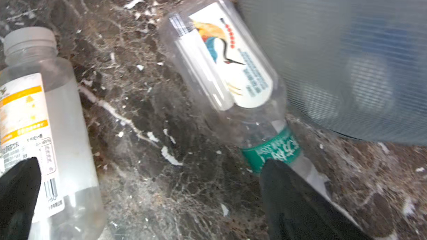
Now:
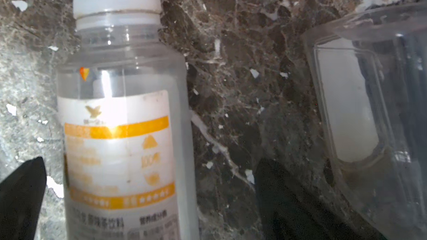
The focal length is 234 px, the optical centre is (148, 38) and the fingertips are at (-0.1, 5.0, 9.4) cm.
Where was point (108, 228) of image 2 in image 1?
[12, 149]
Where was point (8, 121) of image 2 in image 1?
out of view
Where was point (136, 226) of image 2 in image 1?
[25, 144]
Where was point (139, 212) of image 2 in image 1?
[26, 136]
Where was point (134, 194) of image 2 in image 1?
[22, 127]
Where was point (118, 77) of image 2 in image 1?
[18, 70]
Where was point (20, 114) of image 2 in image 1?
out of view
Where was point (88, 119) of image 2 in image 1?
[1, 96]
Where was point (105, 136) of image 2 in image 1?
[9, 101]
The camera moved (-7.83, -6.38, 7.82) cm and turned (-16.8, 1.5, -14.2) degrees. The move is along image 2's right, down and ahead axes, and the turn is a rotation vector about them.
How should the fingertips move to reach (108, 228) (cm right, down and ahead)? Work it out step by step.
In image 1: (12, 149)
Lens distortion: small
With the camera's turn undone = (12, 149) rotated by (16.8, -1.5, 14.2) degrees = (0, 41)
Disparity in y = 41 − 228 = -187 px
Pixels from centre = 41 − 38 = 3 px
Depth = (focal length × move down − pixels from centre × move ahead) / disparity = (234 × (-6.38) − 3 × 7.82) / (-187) = (-1492.92 − 23.46) / (-187) = -1516.38 / (-187) = 8.1 cm
Right of the camera ≈ -1.4 cm
Down from the camera ≈ 6.1 cm
Offset = (right, down, depth) − fingertips = (-1.4, 6.1, 8.1) − (-0.1, 5.0, 9.4) = (-1.3, 1.1, -1.3) cm
Between the fingers? yes
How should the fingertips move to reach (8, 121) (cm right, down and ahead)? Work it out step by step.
In image 1: out of view, so can't triangulate
Depth by eye ≈ 13.0 cm
Right of the camera ≈ -7.8 cm
Down from the camera ≈ 4.3 cm
Offset = (right, down, depth) − fingertips = (-7.8, 4.3, 13.0) − (-0.1, 5.0, 9.4) = (-7.7, -0.7, 3.6) cm
Between the fingers? no
